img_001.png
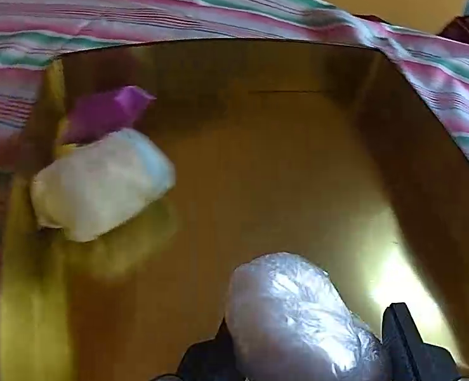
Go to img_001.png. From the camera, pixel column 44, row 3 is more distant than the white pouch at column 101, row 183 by 22.0 centimeters.
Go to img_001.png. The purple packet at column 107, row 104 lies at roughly 25.0 centimeters from the camera.
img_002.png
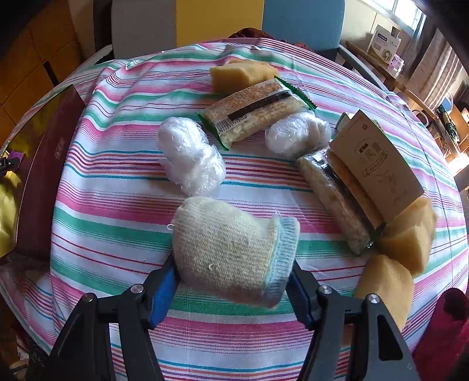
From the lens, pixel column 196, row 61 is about 24.1 centimeters away.
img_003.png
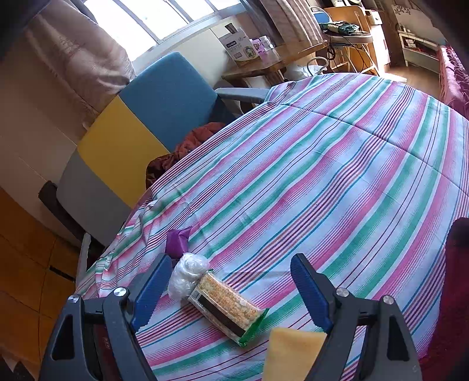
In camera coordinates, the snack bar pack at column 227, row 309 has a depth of 18.2 centimeters.
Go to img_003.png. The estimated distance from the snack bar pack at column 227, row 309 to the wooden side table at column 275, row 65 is 85.8 centimeters.
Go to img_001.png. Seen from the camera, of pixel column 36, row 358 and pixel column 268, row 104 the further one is pixel column 268, row 104.
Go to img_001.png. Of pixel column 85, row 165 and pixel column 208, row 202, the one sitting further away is pixel column 208, row 202.
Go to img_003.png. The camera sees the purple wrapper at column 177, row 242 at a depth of 28.3 centimeters.
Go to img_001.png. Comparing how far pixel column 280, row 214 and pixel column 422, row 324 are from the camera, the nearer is pixel column 422, row 324.
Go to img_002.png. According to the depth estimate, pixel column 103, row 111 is 18.8 centimeters from the camera.
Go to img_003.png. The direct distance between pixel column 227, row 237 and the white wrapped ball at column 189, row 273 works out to 8.0 centimeters.
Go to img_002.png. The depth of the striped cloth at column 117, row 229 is 12.9 centimeters.
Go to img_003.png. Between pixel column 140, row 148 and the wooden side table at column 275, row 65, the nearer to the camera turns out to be the wooden side table at column 275, row 65.
